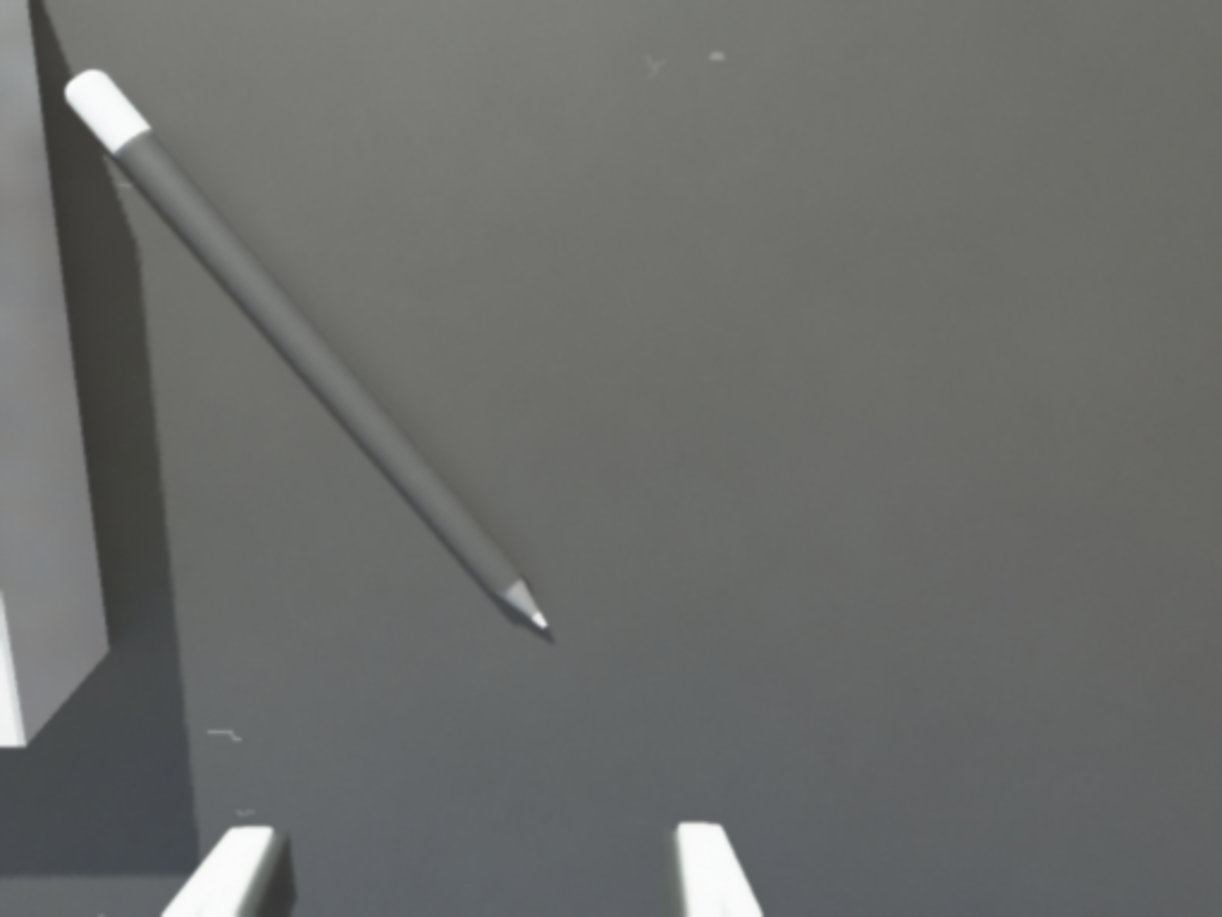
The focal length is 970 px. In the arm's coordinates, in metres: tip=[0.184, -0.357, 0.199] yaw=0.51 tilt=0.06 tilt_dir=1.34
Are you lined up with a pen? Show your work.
Pen: at (294, 333)
Going straight down, the gripper lands at: (517, 472)
Gap right in the picture ≈ -0.039 m
Gap up in the picture ≈ 0.029 m
Picture right, in the arm's axes = (cos(yaw), sin(yaw)) = (cos(0.51), sin(0.51)) = (0.873, 0.488)
Picture up, in the arm's axes = (-sin(yaw), cos(yaw)) = (-0.488, 0.873)
Move = gap right × picture right + gap up × picture up = -0.039 × (0.873, 0.488) + 0.029 × (-0.488, 0.873) = (-0.048, 0.006) m
Goal = tip + move = (0.184, -0.357) + (-0.048, 0.006) = (0.136, -0.351) m
Distance to move = √((-0.048)² + 0.006²) = 0.048 m
Lined up (within 0.02 m)? 0.048 ≥ 0.02, so no
